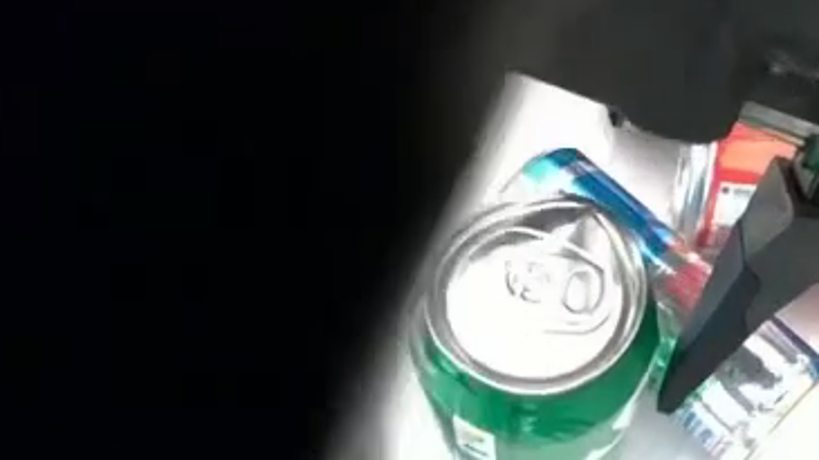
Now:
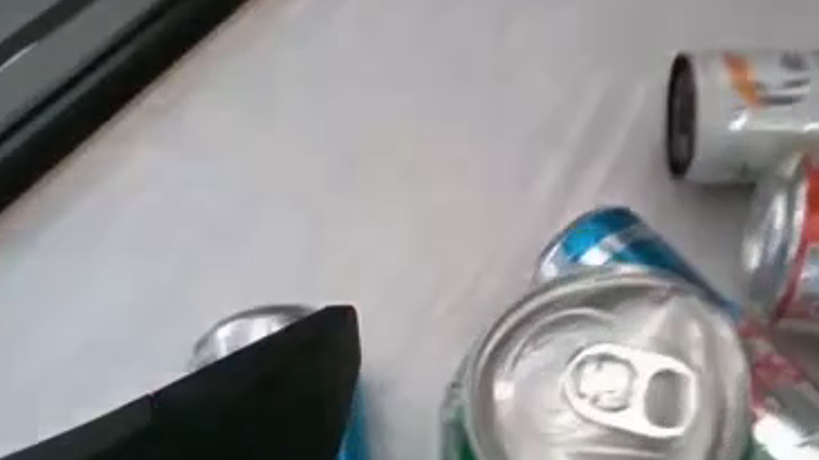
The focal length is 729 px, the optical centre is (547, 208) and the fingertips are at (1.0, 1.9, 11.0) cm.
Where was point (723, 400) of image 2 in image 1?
[624, 289]
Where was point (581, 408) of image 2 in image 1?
[517, 302]
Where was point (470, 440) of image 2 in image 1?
[431, 333]
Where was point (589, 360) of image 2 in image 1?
[522, 265]
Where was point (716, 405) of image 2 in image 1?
[619, 293]
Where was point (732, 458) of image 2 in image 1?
[633, 329]
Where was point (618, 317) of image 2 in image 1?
[545, 233]
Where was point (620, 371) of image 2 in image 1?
[546, 272]
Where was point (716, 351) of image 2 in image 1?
[617, 253]
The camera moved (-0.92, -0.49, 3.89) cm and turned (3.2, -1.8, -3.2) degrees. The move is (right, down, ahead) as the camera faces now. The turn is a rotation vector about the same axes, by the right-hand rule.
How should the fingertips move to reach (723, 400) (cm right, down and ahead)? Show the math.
Match in image 1: (624, 289)
Lens distortion: small
Without the rotation = (624, 289) rotated by (-3.2, 1.8, 3.2) degrees = (642, 336)
Disparity in x = 642 - 723 = -81 px
Pixels from centre = 642 - 547 = 95 px
Depth = (focal length × move right - pixels from centre × move ahead) / disparity = (729 × (-0.92) - 95 × 3.89) / (-81) = (-670.68 - 369.55) / (-81) = -1040.23 / (-81) = 12.8 cm
Right of the camera = (x - centre x) × depth / focal length = (723 - 547) × 12.8 / 729 = 3.1 cm
Down from the camera = (y - centre y) × depth / focal length = (400 - 208) × 12.8 / 729 = 3.4 cm
Offset = (right, down, depth) - fingertips = (3.1, 3.4, 12.8) - (1.0, 1.9, 11.0) = (2.1, 1.5, 1.8) cm
Between the fingers? no
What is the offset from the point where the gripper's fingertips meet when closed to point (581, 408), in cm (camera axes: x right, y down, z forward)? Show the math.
Match in image 1: (517, 302)
Lens distortion: small
Without the rotation = (517, 302) rotated by (-3.2, 1.8, 3.2) degrees = (533, 342)
Disparity in y = 342 - 408 = -66 px
Pixels from centre = 342 - 208 = 134 px
Depth = (focal length × move down - pixels from centre × move ahead) / disparity = (729 × (-0.49) - 134 × 3.89) / (-66) = (-357.21 - 521.26) / (-66) = -878.47 / (-66) = 13.3 cm
Right of the camera = (x - centre x) × depth / focal length = (581 - 547) × 13.3 / 729 = 0.6 cm
Down from the camera = (y - centre y) × depth / focal length = (408 - 208) × 13.3 / 729 = 3.6 cm
Offset = (right, down, depth) - fingertips = (0.6, 3.6, 13.3) - (1.0, 1.9, 11.0) = (-0.4, 1.7, 2.3) cm
Between the fingers? no
